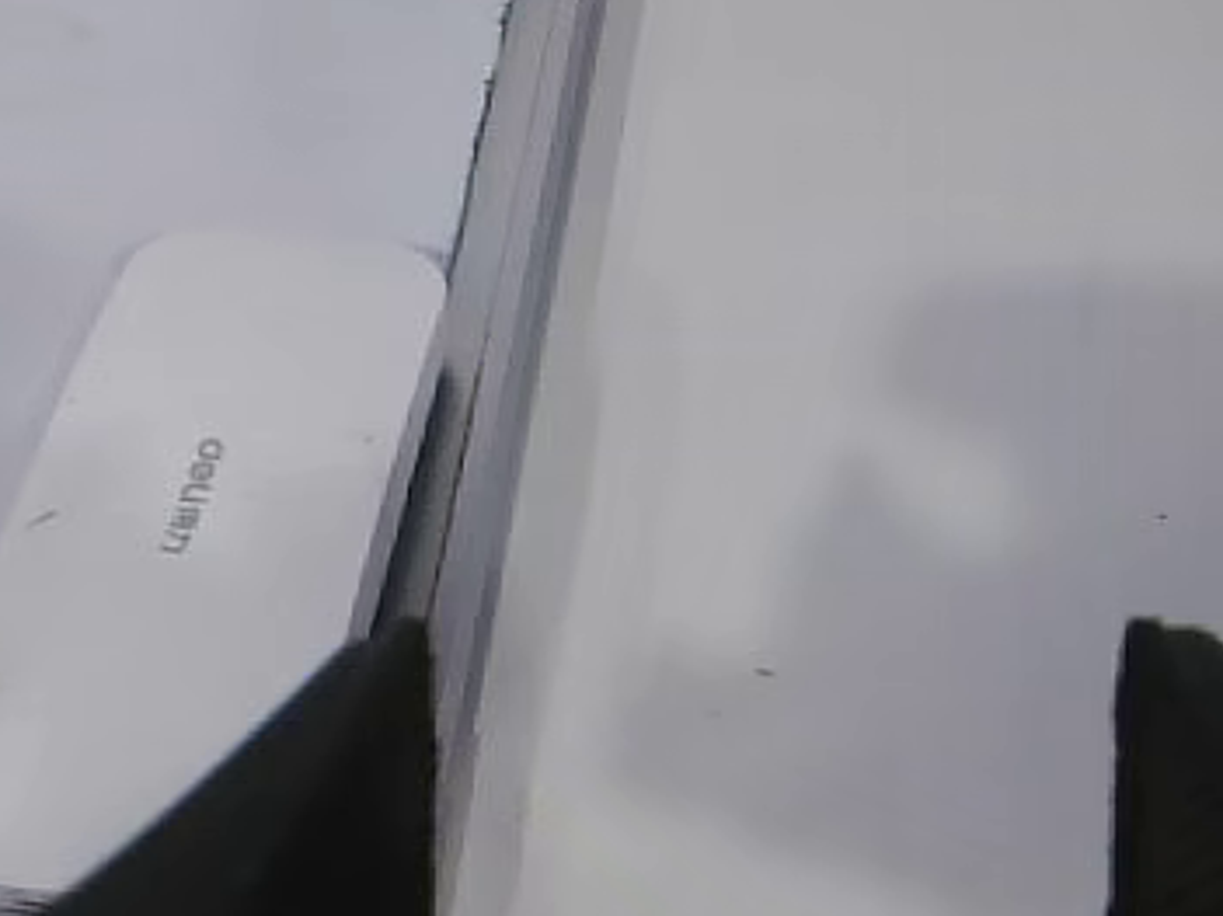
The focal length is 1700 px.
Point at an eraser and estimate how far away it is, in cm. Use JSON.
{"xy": [179, 559], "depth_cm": 29.1}
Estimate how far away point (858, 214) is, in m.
0.398
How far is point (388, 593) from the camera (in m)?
0.313
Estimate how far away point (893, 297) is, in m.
0.386
